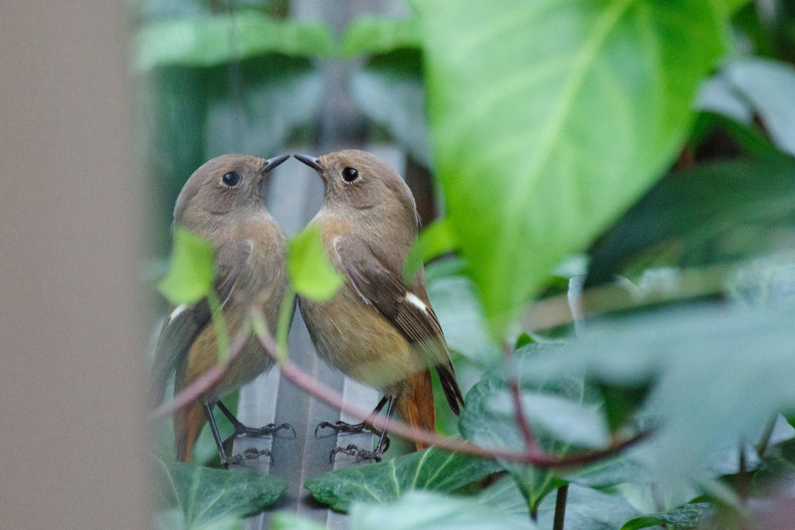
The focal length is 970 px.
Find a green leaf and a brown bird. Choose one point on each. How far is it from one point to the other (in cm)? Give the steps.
Green leaf: pixel (399, 477), depth ≈ 37.3 cm
Brown bird: pixel (376, 295), depth ≈ 36.5 cm
Difference across the image ≈ 7.1 cm
Depth difference = 37.3 - 36.5 = 0.8 cm
Distance = √(difference across the image² + depth difference²) = √(7.1² + 0.8²) = 7.1 cm
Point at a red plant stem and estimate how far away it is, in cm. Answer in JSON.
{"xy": [423, 434], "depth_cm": 34.9}
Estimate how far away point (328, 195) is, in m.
0.38
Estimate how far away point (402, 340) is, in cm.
37.3
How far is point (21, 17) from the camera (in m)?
0.28
